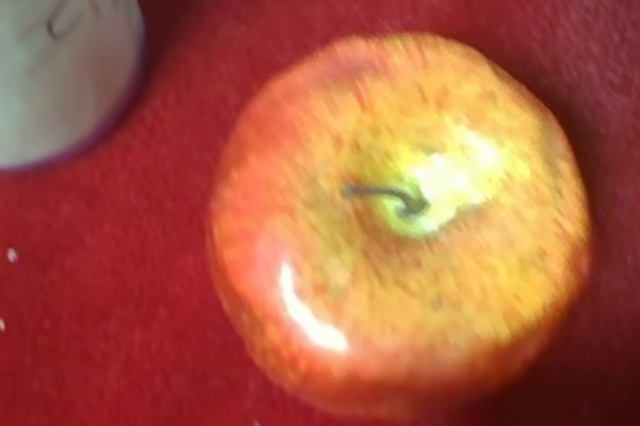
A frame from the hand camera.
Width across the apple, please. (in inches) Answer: 3 in
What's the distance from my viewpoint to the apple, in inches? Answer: 7 in
